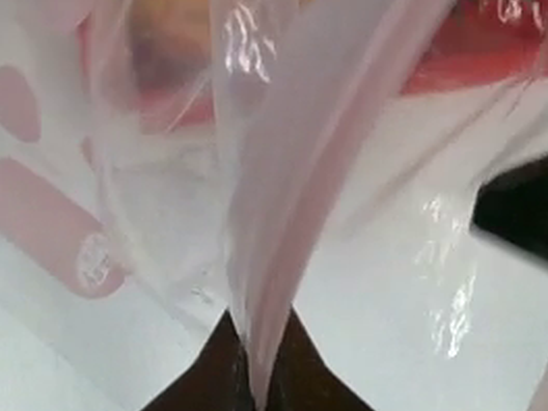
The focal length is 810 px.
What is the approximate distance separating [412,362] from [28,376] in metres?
0.19

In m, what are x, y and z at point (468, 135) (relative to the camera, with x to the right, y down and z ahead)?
(0.099, -0.035, 0.412)

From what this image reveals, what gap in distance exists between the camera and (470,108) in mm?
408

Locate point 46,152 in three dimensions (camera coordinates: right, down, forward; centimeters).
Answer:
(-9.6, -2.2, 34.4)

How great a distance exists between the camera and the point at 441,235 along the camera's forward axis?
0.42m

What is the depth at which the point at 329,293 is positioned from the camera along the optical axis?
402 mm

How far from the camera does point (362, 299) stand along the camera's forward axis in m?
0.41

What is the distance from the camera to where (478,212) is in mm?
189

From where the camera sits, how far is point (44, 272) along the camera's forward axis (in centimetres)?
35.9

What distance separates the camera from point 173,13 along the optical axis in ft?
1.06

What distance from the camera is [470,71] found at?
1.123 ft

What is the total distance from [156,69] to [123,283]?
3.89 inches

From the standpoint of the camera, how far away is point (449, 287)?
42.2 centimetres

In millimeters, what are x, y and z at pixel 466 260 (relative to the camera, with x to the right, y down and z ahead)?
(101, 29, 425)
